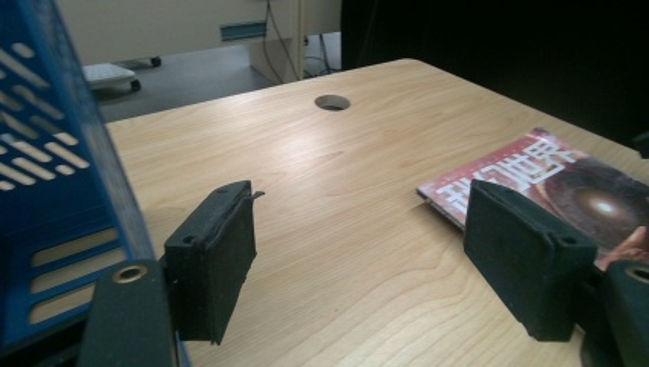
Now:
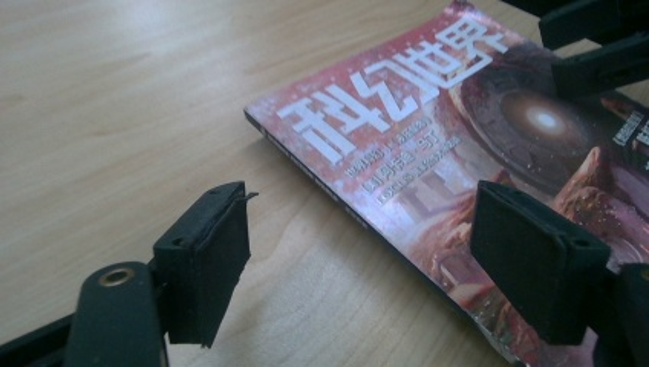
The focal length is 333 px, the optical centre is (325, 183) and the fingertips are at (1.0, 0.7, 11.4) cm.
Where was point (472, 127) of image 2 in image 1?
[553, 207]
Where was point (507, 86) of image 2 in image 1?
[576, 184]
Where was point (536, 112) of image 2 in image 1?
[597, 201]
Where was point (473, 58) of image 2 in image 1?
[551, 166]
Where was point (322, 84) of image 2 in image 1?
[457, 177]
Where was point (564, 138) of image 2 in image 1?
[618, 219]
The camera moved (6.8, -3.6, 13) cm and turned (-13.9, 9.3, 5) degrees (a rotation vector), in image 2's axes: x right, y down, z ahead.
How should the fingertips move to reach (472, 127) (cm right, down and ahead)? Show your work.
Match in image 1: (553, 207)
Lens distortion: small
With the camera's turn undone = (553, 207) rotated by (13.9, -9.3, -5) degrees = (482, 111)
Parallax in y = 111 - 127 = -16 px
Pixels from centre = 111 - 183 = -72 px
Depth = (focal length · move down - pixels from centre · move ahead) / parallax = (333 · (-3.6) - (-72) · 13) / (-16) = (-1198.8 - (-936)) / (-16) = -262.8 / (-16) = 16.4 cm
Right of the camera = (x - centre x) · depth / focal length = (472 - 325) · 16.4 / 333 = 7.2 cm
Down from the camera = (y - centre y) · depth / focal length = (127 - 183) · 16.4 / 333 = -2.8 cm
Offset = (right, down, depth) - fingertips = (7.2, -2.8, 16.4) - (1.0, 0.7, 11.4) = (6.2, -3.5, 5.0) cm
If I closed now, would that point be between the fingertips? no
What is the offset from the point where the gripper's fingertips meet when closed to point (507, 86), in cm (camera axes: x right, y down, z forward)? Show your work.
Match in image 1: (576, 184)
Lens distortion: small
With the camera's turn undone = (576, 184) rotated by (13.9, -9.3, -5) degrees = (503, 87)
Parallax in x = 503 - 507 = -4 px, too small to triangulate
Depth ≈ 19.3 cm
Right of the camera = (x - centre x) · depth / focal length = (507 - 325) · 19.3 / 333 = 10.5 cm
Down from the camera = (y - centre y) · depth / focal length = (86 - 183) · 19.3 / 333 = -5.6 cm
Offset = (right, down, depth) - fingertips = (10.5, -5.6, 19.3) - (1.0, 0.7, 11.4) = (9.5, -6.3, 7.9) cm
If I closed now, would that point be between the fingertips? no
